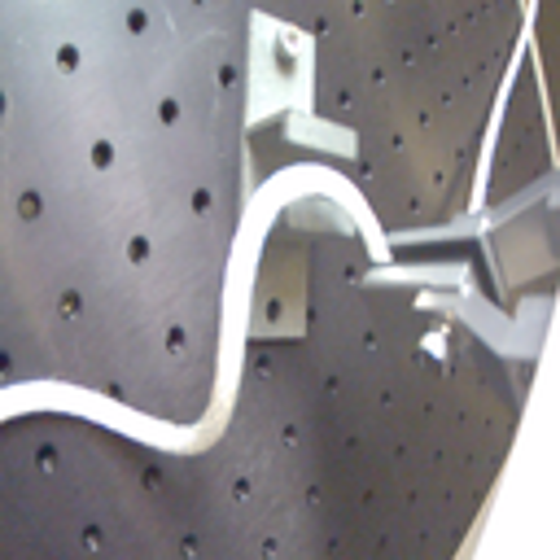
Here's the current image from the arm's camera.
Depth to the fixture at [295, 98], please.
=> 16.6 centimeters
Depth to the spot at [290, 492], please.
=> 17.4 centimeters
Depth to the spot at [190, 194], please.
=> 14.6 centimeters
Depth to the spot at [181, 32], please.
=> 14.1 centimeters
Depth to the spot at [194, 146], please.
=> 14.6 centimeters
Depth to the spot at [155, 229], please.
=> 13.9 centimeters
